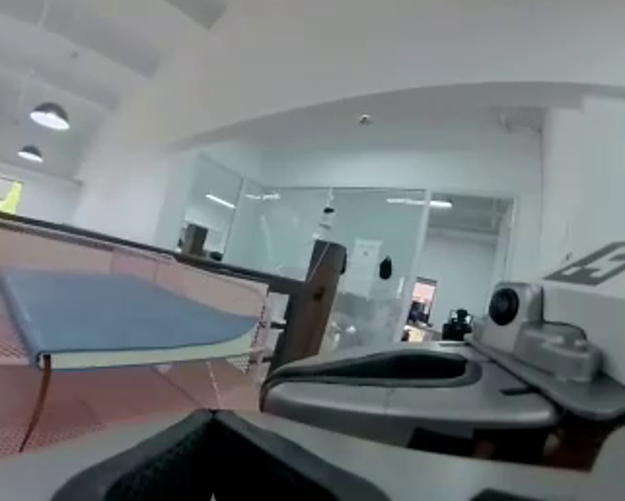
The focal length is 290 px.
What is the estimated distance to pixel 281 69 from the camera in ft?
6.914

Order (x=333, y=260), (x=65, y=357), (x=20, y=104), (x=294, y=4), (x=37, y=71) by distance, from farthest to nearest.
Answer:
1. (x=20, y=104)
2. (x=37, y=71)
3. (x=294, y=4)
4. (x=333, y=260)
5. (x=65, y=357)

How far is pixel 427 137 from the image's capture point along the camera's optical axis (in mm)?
3375

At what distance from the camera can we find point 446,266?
478.0 cm

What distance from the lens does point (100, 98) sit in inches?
148.80

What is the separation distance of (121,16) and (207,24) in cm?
105.0

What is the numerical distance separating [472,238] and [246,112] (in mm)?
3939

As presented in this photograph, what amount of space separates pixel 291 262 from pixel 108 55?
392.8 cm

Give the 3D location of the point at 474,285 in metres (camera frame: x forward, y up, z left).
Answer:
(4.531, -0.497, -2.477)

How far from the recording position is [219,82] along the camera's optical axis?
2.530 metres

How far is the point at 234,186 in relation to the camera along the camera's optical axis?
14.350 feet

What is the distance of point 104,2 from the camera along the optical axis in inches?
86.78

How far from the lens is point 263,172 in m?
4.589

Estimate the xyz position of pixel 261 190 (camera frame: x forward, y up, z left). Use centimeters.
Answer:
(462.5, 96.9, 77.1)

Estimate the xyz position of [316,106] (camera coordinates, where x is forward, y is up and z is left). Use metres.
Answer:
(1.909, 0.950, -0.062)

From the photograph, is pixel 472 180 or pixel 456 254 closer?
pixel 472 180

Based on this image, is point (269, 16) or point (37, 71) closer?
point (269, 16)

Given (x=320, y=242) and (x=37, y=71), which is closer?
(x=320, y=242)

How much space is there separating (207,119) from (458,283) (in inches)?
165.63

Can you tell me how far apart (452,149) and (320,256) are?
2421mm

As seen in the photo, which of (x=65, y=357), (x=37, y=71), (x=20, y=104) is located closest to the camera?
(x=65, y=357)

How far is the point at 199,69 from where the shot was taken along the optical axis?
277.7cm

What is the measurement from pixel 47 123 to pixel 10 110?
2.441 m
